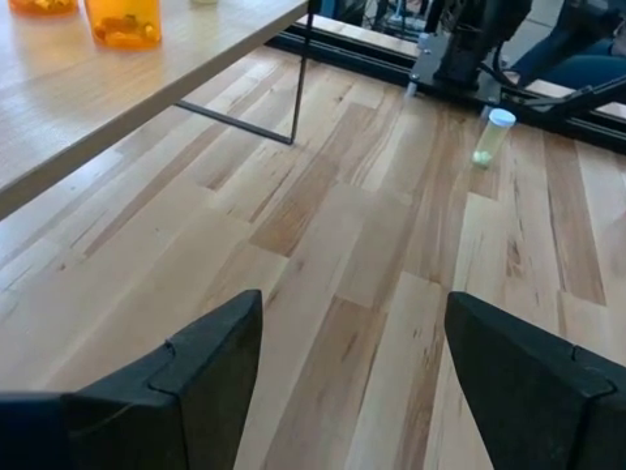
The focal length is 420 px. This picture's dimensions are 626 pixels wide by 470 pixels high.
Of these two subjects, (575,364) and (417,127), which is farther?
(417,127)

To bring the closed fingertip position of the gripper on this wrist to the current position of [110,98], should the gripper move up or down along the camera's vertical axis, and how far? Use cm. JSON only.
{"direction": "up", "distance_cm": 8.7}

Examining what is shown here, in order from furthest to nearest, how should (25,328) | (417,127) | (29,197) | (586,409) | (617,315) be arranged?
(417,127) > (617,315) > (25,328) > (29,197) > (586,409)

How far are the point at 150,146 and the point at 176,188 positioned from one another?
0.071 m

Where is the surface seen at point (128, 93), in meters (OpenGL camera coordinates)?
(-0.092, 0.071, -0.214)

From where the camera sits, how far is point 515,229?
41.6 cm

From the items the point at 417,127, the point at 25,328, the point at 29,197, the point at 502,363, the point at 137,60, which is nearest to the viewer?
the point at 502,363

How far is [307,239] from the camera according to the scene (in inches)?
14.41

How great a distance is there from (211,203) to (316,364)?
0.584 feet

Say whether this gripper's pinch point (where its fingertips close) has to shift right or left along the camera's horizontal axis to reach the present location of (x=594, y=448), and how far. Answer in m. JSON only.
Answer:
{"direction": "right", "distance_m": 0.027}

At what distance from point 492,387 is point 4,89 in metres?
0.237

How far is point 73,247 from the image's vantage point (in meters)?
0.325

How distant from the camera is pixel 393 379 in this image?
283 mm

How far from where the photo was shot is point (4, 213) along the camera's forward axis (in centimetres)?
15.9

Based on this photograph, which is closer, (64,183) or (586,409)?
(586,409)

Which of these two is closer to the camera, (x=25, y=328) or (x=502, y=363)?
(x=502, y=363)

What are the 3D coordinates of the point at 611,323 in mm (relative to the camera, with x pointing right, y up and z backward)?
(251, -74, -345)

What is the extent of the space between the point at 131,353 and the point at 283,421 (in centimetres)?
10.7

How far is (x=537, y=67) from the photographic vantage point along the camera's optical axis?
51.6cm

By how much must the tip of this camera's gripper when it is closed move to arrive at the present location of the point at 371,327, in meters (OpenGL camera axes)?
(0.030, -0.048, -0.202)

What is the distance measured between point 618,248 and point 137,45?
0.463 meters

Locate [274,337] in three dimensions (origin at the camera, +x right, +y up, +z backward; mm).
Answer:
(-27, -71, -294)

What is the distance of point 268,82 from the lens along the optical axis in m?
0.566

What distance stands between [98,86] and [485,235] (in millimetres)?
342

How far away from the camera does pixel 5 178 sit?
6.25 inches

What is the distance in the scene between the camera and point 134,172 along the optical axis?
0.396 m

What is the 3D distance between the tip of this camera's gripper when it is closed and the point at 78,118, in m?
0.162
